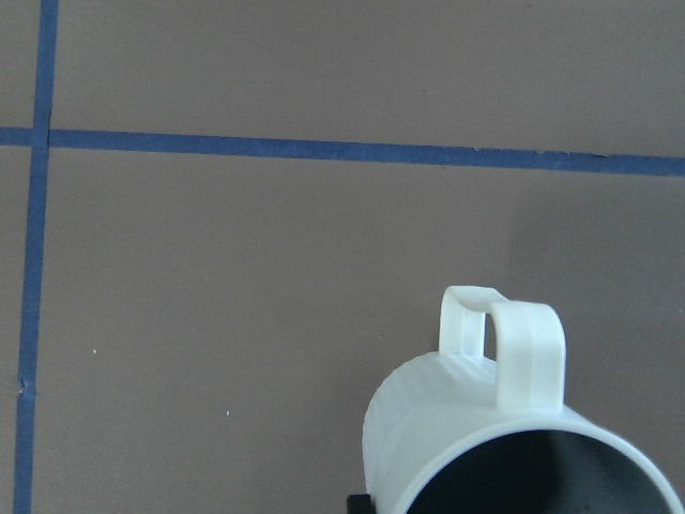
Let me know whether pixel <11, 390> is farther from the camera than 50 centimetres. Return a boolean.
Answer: False
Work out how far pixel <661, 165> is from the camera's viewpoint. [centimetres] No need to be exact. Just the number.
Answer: 26
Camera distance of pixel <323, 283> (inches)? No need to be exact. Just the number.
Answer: 10
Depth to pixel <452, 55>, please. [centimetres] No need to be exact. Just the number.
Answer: 26
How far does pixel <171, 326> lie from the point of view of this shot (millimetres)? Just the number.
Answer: 266
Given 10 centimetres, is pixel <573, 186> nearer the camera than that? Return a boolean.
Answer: False
